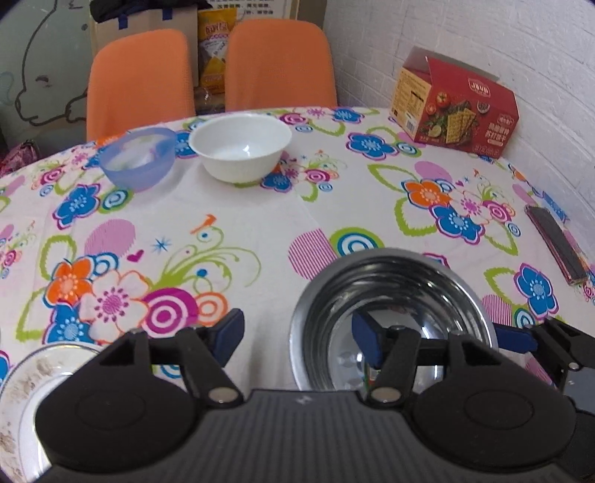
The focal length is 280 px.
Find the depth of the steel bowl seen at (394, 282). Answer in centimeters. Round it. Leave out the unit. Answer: 17
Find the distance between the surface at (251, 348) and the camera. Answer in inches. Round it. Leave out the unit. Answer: 7
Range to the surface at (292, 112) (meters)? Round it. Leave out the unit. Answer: 0.44
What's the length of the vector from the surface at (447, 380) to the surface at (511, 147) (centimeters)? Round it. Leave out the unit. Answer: 61
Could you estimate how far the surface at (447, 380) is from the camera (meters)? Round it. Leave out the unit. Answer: 0.06
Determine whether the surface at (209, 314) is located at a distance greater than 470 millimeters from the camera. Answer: no
